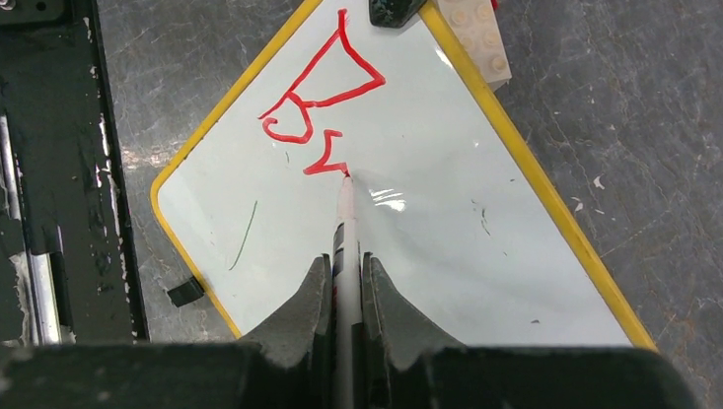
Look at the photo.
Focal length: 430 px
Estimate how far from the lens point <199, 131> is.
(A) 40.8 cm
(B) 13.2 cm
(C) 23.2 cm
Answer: (C) 23.2 cm
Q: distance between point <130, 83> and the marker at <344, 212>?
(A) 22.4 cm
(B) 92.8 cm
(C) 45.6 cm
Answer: (A) 22.4 cm
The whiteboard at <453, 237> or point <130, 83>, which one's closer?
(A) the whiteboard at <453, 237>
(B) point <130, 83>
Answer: (A) the whiteboard at <453, 237>
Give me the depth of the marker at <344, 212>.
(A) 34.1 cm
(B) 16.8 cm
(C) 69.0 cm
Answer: (B) 16.8 cm
